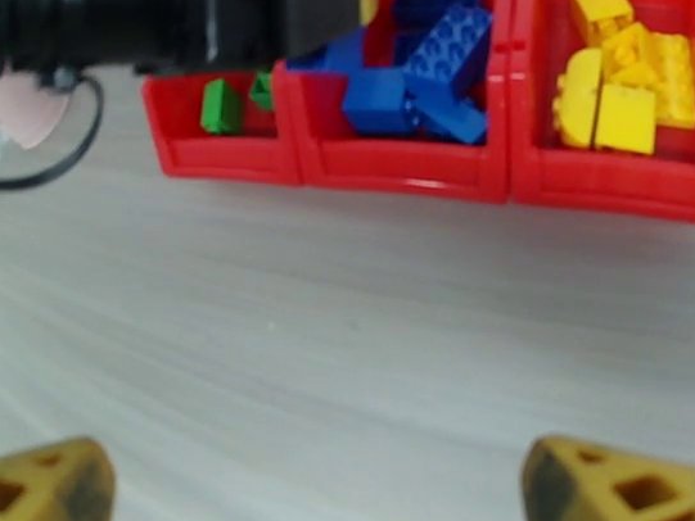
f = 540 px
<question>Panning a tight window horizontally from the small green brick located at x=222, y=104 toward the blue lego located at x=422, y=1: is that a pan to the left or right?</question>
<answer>Right.</answer>
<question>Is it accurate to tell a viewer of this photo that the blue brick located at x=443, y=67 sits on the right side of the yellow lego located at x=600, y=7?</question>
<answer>No.</answer>
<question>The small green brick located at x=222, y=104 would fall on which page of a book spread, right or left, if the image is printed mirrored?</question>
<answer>Right.</answer>
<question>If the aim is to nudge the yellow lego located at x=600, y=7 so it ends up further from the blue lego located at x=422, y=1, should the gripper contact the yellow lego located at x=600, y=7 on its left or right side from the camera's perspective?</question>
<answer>Left.</answer>
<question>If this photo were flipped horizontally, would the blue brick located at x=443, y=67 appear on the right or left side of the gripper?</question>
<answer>Left.</answer>
